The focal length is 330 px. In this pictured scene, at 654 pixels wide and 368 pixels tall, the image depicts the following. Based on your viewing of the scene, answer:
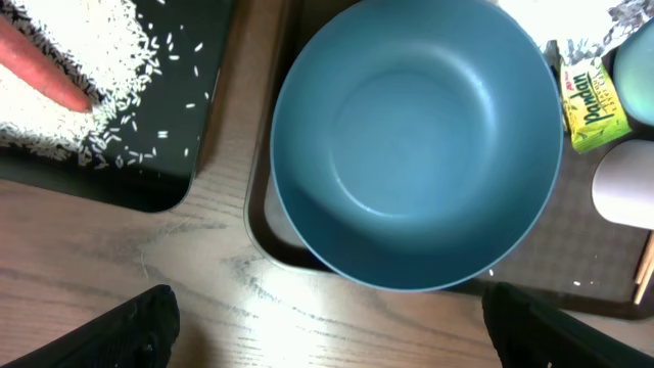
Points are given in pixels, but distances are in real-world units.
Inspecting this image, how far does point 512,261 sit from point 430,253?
9.1cm

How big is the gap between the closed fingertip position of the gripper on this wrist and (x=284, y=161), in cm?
14.0

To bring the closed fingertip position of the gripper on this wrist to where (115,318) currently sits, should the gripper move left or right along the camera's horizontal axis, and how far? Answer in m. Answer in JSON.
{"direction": "left", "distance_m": 0.048}

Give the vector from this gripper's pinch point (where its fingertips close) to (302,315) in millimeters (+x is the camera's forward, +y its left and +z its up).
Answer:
(193, 22, -80)

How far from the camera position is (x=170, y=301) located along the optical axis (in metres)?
0.095

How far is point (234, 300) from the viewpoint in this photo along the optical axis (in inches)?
10.96

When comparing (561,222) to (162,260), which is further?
(561,222)

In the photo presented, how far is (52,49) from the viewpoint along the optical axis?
22.6cm

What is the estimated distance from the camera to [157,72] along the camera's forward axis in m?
0.237

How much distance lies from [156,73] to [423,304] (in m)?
0.288

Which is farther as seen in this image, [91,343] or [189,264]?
[189,264]

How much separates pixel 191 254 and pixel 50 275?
0.359 ft

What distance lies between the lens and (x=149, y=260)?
0.264 m

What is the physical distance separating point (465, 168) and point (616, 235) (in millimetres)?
170

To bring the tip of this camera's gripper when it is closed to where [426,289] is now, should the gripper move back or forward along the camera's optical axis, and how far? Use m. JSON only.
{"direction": "forward", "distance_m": 0.143}

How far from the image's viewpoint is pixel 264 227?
264 mm

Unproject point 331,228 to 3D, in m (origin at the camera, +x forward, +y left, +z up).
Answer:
(0.255, -0.001, -0.033)

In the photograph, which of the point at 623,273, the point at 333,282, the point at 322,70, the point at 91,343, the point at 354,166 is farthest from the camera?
the point at 623,273

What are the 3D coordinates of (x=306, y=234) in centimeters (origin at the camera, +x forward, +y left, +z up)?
(22.7, 1.6, -3.4)

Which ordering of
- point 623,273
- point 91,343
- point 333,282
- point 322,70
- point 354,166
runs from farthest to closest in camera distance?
point 623,273 > point 333,282 > point 354,166 > point 322,70 > point 91,343

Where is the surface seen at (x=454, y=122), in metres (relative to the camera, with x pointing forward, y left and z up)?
(0.266, -0.100, 0.051)

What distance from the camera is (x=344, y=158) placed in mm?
261

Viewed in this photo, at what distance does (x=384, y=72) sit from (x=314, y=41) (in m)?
0.071

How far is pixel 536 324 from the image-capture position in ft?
0.228

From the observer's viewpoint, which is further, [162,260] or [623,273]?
[623,273]

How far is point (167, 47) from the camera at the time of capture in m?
0.235

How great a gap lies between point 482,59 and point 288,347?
11.10 inches
